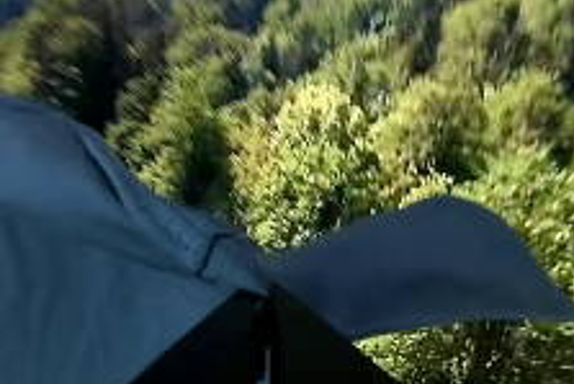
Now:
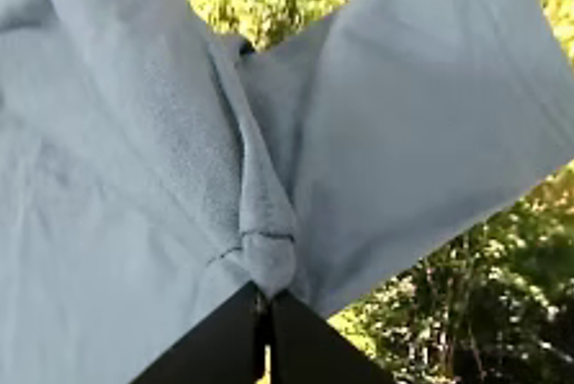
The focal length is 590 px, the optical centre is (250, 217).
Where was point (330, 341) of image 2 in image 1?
on the gripper
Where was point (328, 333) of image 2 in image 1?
on the gripper
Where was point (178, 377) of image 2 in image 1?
on the gripper
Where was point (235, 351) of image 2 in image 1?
on the gripper
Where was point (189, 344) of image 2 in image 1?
on the gripper
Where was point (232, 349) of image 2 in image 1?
on the gripper
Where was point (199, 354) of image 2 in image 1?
on the gripper
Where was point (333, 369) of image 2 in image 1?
on the gripper
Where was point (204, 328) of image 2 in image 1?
on the gripper
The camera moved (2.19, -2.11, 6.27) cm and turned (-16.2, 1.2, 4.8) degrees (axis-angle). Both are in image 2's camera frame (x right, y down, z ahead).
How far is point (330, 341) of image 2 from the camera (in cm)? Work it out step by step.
In image 1: it moves with the camera, so can't triangulate
Depth ≈ 12.3 cm
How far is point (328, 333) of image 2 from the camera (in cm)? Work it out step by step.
In image 1: it moves with the camera, so can't triangulate
Depth ≈ 12.8 cm
